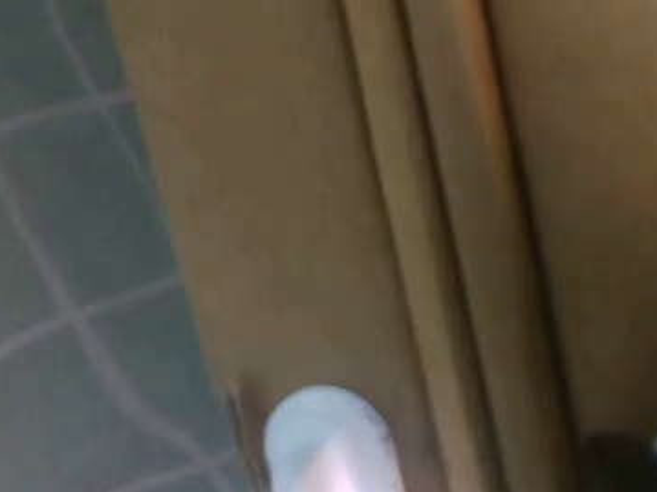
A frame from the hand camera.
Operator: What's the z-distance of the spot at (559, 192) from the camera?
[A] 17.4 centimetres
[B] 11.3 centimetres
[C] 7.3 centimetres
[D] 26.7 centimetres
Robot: B
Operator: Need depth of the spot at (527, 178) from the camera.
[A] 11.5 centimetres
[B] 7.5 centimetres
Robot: A
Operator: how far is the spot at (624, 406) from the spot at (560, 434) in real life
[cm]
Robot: 0.8 centimetres.
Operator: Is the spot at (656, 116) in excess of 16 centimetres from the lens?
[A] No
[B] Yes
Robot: A
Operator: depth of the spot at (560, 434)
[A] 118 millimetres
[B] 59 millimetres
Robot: A
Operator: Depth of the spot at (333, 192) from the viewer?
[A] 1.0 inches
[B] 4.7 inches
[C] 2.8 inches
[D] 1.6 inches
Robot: B
